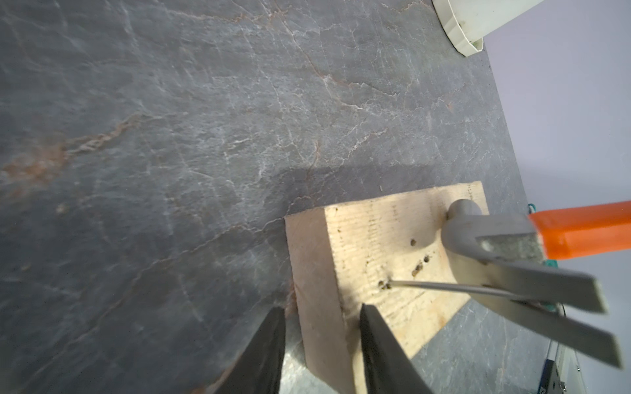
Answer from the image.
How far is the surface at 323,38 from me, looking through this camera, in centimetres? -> About 17.6 cm
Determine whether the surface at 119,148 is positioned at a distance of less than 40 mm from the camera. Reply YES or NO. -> NO
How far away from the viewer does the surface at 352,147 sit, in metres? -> About 0.174 m
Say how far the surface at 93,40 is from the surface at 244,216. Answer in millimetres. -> About 92 mm
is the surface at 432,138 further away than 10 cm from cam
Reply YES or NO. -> YES
